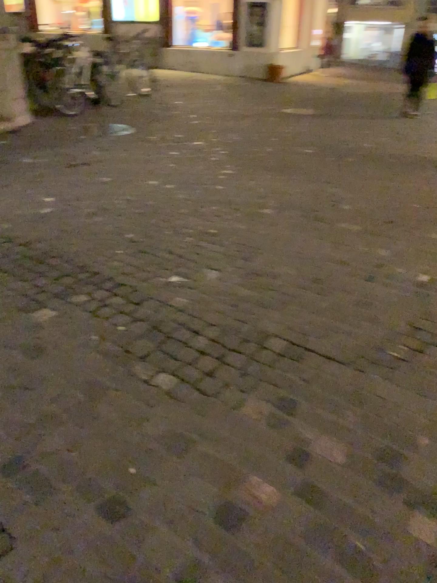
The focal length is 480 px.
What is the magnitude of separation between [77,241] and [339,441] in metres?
2.08

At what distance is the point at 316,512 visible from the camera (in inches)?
55.3

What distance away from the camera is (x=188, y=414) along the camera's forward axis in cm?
173

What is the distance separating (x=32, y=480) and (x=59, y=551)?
10.6 inches

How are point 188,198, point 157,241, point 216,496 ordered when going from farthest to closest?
1. point 188,198
2. point 157,241
3. point 216,496

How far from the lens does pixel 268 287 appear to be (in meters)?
2.61

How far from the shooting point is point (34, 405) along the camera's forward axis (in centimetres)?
174

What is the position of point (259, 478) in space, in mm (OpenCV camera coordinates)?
(131, 602, 1507)

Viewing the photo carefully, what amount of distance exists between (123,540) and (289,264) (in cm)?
190

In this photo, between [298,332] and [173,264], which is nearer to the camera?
[298,332]

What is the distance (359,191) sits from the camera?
4.25 m

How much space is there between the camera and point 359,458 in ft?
5.24

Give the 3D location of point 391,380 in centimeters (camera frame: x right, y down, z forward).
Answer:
(71, 39, 197)

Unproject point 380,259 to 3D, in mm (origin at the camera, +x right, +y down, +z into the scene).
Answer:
(1012, -159, 3008)

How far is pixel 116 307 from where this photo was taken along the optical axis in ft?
7.72

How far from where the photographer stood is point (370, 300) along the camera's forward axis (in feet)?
8.34

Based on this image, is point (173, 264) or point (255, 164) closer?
point (173, 264)

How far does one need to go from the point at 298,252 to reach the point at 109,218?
137 cm

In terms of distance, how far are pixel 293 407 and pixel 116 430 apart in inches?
25.4

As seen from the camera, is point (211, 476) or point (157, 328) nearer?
point (211, 476)

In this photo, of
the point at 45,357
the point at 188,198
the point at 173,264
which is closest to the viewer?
the point at 45,357

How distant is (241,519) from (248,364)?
0.73m

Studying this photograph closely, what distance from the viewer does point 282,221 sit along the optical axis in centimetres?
352
